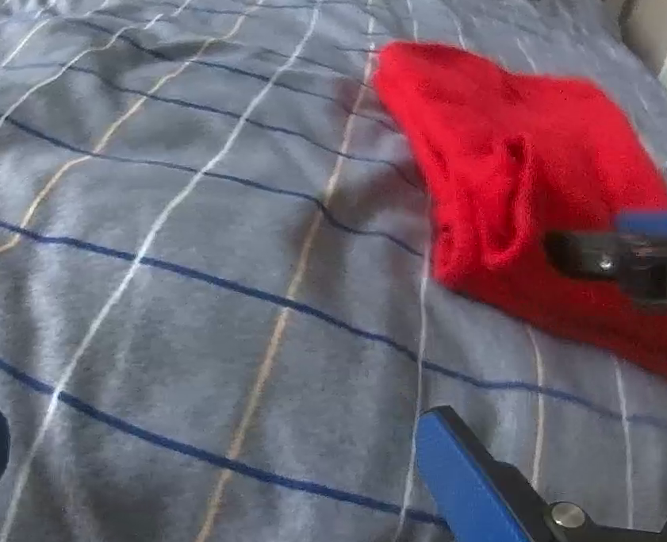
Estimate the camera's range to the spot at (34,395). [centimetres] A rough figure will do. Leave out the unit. 11
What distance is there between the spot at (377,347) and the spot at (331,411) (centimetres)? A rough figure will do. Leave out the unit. 3
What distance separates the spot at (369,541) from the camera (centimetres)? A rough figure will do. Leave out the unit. 11
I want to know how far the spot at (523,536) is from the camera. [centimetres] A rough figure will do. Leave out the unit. 7
